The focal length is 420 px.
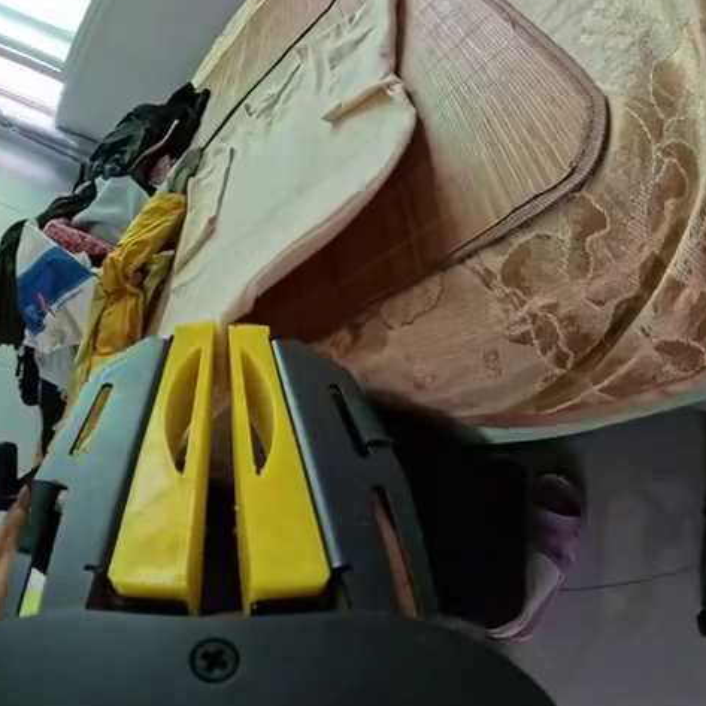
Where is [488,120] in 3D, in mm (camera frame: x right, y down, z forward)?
(146, -220, 374)

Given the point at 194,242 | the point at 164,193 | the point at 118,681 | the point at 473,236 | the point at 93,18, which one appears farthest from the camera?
the point at 93,18

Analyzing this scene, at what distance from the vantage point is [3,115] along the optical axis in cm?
215.1

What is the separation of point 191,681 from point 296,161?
0.694 metres

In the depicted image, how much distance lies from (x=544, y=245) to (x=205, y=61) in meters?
2.107

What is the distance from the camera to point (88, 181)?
48.55 inches

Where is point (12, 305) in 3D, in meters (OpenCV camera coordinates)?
(-1.107, -0.159, 1.047)

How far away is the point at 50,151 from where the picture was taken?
2.561 meters

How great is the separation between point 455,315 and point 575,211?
0.426ft

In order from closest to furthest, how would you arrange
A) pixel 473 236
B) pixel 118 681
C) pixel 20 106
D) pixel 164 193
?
pixel 118 681, pixel 473 236, pixel 164 193, pixel 20 106

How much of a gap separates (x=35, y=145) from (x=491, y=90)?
3.742 metres

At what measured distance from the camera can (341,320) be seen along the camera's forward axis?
17.63 inches

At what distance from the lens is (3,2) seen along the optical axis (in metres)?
1.539

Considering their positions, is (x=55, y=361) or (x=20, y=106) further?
(x=20, y=106)

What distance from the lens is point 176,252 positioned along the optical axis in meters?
0.995

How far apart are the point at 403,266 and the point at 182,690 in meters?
0.395

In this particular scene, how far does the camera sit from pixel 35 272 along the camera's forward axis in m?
0.988

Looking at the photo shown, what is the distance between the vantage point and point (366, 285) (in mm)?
436

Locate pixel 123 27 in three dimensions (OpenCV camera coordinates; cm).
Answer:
(-135.3, -221.2, 195.2)

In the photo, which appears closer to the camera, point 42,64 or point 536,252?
point 536,252

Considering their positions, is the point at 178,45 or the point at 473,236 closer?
the point at 473,236

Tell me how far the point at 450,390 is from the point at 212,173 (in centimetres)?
87.5

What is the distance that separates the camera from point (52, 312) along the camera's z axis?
40.25 inches
